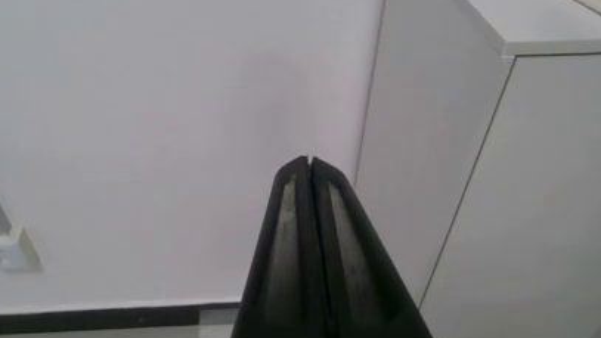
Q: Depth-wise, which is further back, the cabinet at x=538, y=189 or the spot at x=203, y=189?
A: the spot at x=203, y=189
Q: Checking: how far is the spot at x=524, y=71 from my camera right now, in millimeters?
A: 276 millimeters
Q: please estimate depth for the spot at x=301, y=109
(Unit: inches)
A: 21.9 inches
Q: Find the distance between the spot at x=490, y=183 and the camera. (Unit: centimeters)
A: 33.0 centimeters
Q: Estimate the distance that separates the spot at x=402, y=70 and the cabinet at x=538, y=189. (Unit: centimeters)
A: 15.9 centimeters
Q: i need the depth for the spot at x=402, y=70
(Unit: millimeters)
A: 440 millimeters
